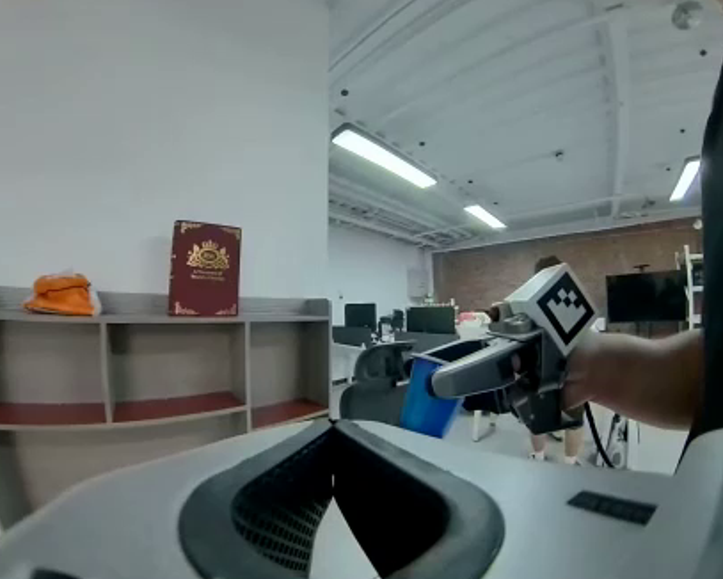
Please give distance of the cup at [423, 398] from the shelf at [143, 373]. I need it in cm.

About 65.0 centimetres

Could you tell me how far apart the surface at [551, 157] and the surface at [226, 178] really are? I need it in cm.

About 339.4 centimetres

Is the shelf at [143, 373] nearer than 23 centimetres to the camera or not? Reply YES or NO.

NO

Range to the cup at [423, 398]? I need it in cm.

About 24.8 centimetres

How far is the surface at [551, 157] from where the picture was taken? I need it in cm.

About 258.0 centimetres

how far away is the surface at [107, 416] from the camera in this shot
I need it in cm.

About 35.8 centimetres

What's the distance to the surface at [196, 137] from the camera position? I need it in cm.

About 62.2 centimetres

